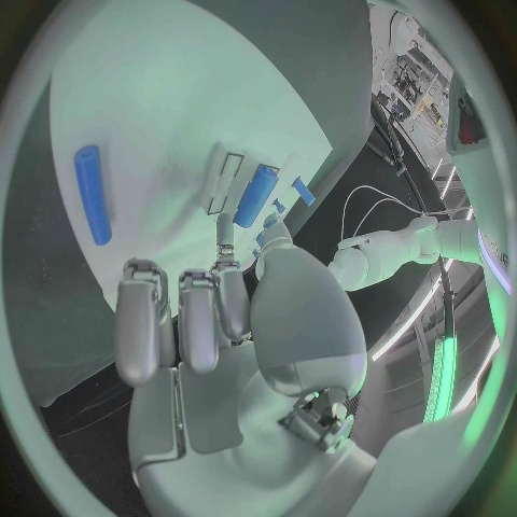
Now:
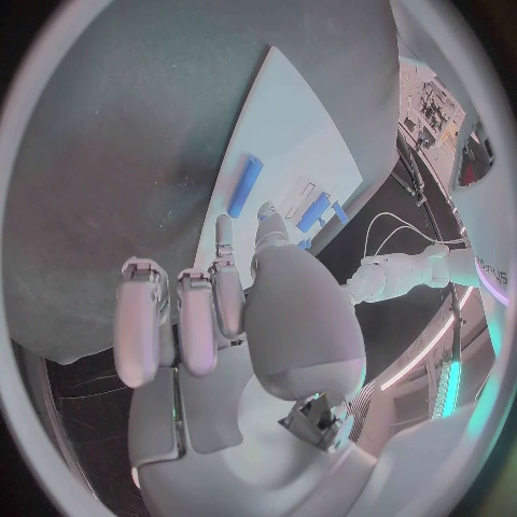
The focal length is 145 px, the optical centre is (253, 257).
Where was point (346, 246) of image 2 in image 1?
[322, 226]
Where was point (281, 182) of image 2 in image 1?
[178, 166]
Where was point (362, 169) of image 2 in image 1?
[330, 133]
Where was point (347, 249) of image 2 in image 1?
[323, 229]
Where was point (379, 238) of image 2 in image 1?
[358, 214]
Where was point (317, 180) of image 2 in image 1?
[254, 150]
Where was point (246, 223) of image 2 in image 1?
[149, 238]
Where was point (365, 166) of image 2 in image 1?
[334, 129]
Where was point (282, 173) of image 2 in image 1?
[172, 152]
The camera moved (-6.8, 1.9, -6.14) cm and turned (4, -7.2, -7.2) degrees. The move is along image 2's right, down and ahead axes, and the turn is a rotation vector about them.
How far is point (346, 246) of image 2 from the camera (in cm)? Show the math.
Match in image 1: (322, 226)
Lens distortion: too large to triangulate
Depth ≈ 72.2 cm
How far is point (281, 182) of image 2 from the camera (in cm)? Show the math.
Match in image 1: (178, 166)
Lens distortion: too large to triangulate
Depth ≈ 15.9 cm
